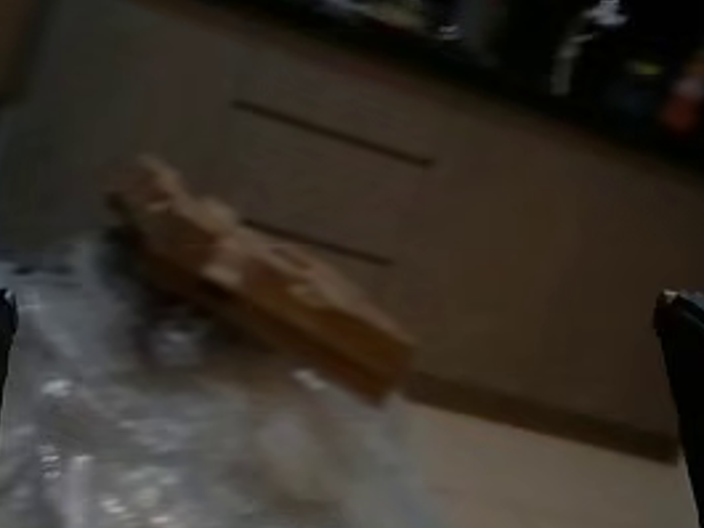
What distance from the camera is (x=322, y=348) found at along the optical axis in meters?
1.18

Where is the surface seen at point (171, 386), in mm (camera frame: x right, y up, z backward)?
(-183, -123, -1074)

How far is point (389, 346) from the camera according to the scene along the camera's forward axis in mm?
1221

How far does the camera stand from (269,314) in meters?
1.14

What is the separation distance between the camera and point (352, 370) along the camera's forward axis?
120.7 centimetres

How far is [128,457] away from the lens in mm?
1004

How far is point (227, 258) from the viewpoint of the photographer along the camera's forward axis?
3.701 ft

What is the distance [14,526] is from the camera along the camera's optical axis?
2.957 ft

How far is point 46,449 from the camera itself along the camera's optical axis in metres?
0.96

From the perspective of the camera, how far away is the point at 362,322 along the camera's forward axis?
1.20 metres
